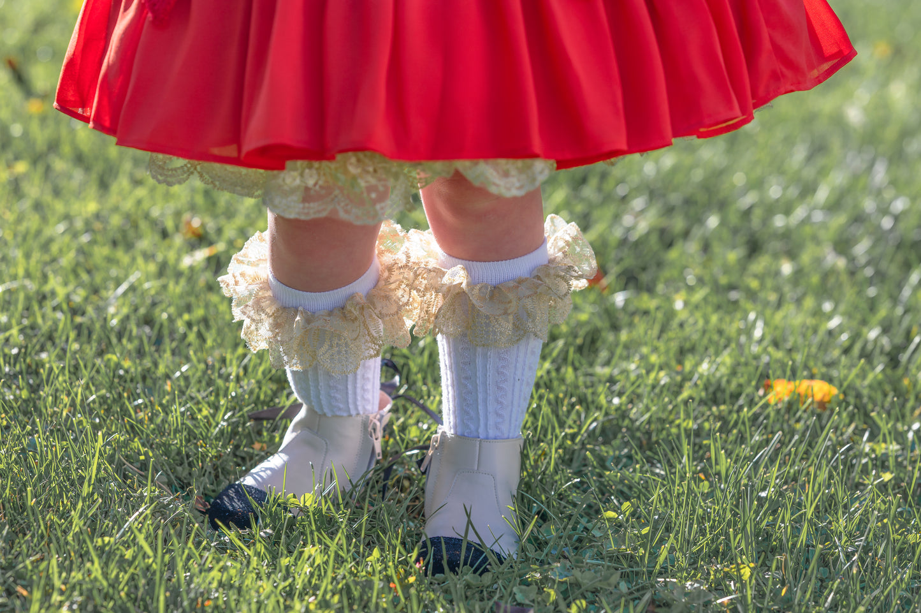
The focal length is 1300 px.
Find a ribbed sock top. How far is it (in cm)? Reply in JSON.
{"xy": [324, 296], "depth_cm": 90.0}
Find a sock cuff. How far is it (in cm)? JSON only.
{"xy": [499, 266], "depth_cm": 90.5}
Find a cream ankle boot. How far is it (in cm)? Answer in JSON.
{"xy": [314, 474], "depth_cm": 94.1}
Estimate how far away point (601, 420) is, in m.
1.085
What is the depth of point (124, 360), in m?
1.094
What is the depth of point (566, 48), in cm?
77.9
